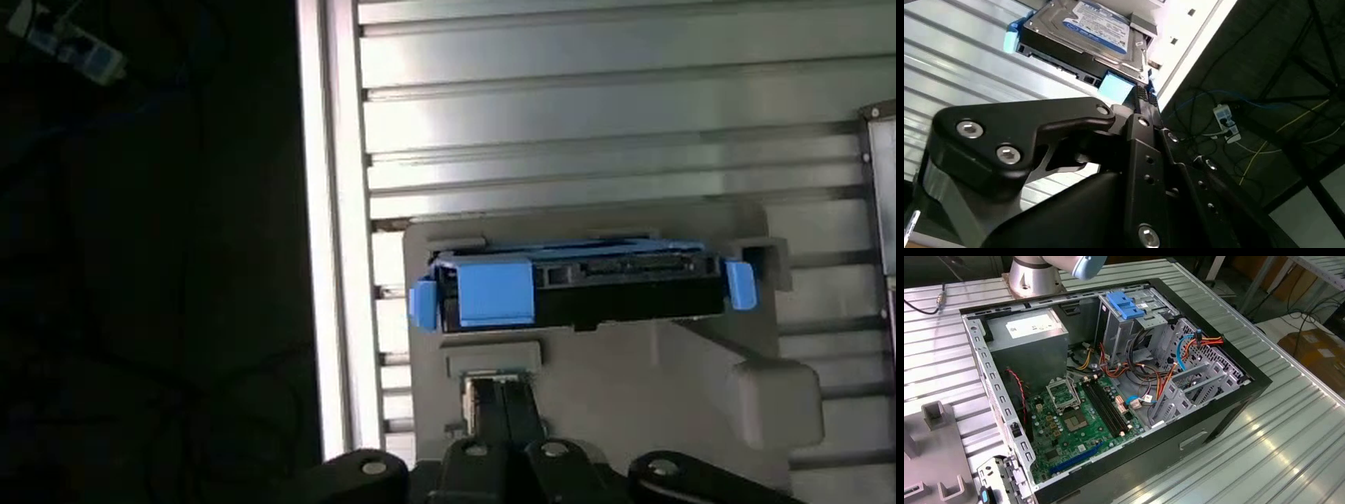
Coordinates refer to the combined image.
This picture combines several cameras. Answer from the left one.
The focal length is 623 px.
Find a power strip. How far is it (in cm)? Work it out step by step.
Pixel: (66, 43)
Opposite edges: (12, 11), (123, 77)
Apparent span = √((123 - 12)² + (77 - 11)²) = 129 px
True span ≈ 23.5 cm
Distance from the camera = focal length · true span / apparent span = 623 · 23.5 / 129 = 113.5 cm
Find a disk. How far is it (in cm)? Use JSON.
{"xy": [588, 294], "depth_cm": 21.7}
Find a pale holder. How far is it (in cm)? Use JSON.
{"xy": [664, 393], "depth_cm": 36.2}
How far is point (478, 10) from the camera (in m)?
0.379
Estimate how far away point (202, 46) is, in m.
1.192
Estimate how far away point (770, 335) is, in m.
0.366
